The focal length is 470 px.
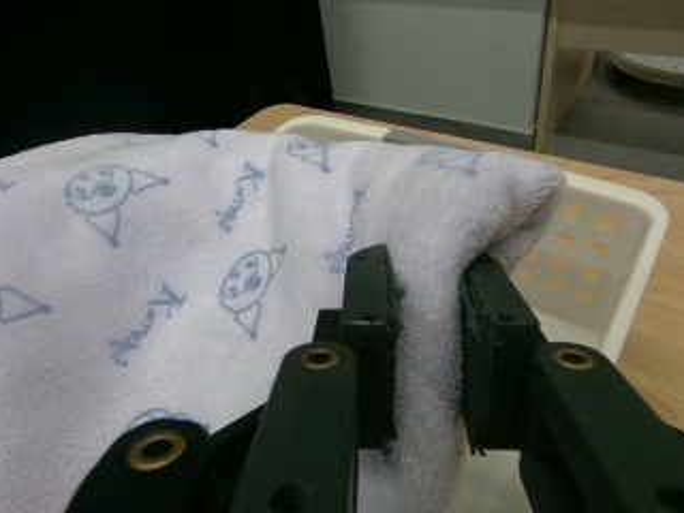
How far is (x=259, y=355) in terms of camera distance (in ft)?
0.342

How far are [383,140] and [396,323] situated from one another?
187 millimetres

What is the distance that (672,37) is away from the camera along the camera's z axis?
3.238 ft

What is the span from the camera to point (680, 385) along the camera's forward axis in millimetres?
206

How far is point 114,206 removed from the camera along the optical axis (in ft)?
0.449

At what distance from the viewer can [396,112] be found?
1.478 metres

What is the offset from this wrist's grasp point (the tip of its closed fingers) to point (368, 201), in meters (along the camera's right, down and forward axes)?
(-0.010, -0.021, 0.010)

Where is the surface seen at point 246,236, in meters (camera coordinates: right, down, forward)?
(-0.027, -0.006, 0.137)

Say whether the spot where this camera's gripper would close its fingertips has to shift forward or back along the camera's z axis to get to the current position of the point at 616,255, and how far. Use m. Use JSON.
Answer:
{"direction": "forward", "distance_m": 0.088}

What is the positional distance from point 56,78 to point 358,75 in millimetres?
883

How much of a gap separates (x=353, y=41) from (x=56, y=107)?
2.832ft

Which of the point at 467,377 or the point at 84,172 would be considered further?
the point at 84,172

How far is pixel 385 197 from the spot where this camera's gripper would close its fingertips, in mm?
22

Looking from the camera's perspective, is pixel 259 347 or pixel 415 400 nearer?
pixel 415 400

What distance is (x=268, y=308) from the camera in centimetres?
11.4

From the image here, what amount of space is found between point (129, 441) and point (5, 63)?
3.018 ft

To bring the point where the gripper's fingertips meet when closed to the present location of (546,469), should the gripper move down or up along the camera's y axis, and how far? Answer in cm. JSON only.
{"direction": "down", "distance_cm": 2.6}

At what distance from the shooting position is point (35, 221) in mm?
130

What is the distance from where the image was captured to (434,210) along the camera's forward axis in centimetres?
9.4

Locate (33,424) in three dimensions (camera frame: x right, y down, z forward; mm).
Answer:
(-65, 35, 103)

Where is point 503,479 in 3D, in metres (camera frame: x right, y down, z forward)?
(0.068, 0.094, 0.191)

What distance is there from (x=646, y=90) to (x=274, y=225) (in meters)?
1.780

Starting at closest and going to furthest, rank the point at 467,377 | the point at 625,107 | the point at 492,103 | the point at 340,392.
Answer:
the point at 340,392, the point at 467,377, the point at 492,103, the point at 625,107

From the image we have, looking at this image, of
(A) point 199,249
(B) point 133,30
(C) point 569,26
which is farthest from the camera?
(C) point 569,26

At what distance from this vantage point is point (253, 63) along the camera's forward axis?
106.9cm

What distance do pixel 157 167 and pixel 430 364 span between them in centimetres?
11.1

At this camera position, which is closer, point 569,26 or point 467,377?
point 467,377
